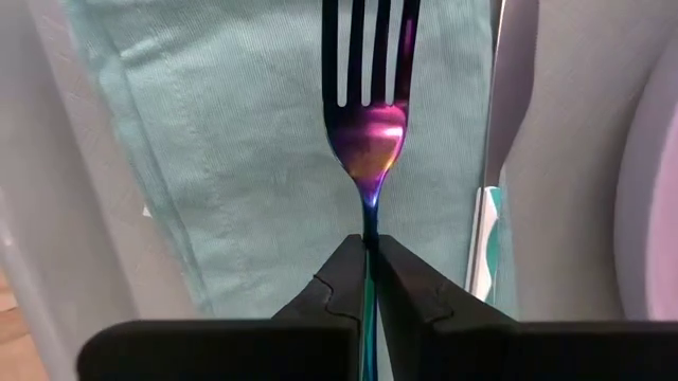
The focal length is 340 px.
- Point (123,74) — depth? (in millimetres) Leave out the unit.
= 109
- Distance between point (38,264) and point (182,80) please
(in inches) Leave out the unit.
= 3.1
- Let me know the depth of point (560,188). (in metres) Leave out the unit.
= 0.126
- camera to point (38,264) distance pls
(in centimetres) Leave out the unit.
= 11.4
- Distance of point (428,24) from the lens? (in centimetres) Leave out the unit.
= 11.7
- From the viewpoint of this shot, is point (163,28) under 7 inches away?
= yes
